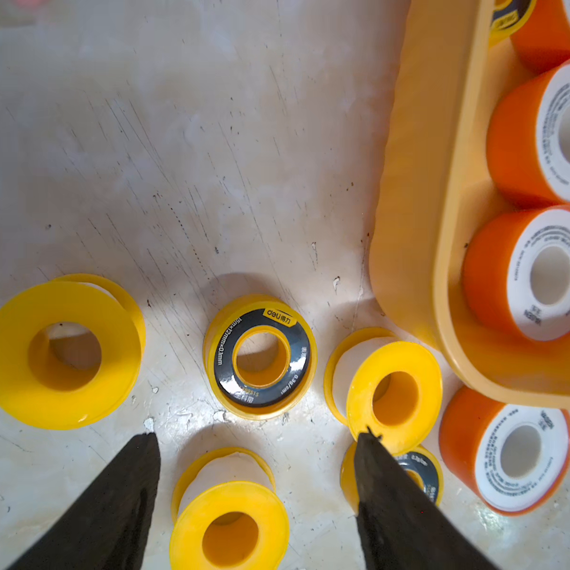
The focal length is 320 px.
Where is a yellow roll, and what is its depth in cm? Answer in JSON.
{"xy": [57, 396], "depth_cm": 12.5}
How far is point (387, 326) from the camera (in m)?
0.18
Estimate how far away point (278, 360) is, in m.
0.16
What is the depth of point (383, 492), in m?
0.07
